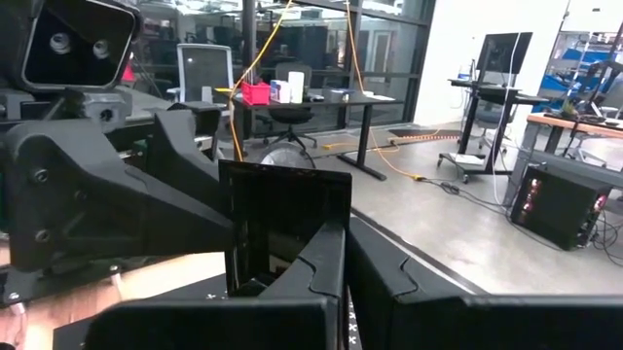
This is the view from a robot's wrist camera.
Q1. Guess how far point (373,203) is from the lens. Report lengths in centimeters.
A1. 278.3cm

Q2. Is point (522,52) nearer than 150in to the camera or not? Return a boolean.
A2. true

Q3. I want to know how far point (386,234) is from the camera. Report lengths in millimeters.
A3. 2323mm

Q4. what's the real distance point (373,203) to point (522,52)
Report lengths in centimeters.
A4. 201.0cm

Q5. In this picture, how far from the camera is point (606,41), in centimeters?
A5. 414.1cm

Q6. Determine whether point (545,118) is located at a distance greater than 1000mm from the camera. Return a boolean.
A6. true

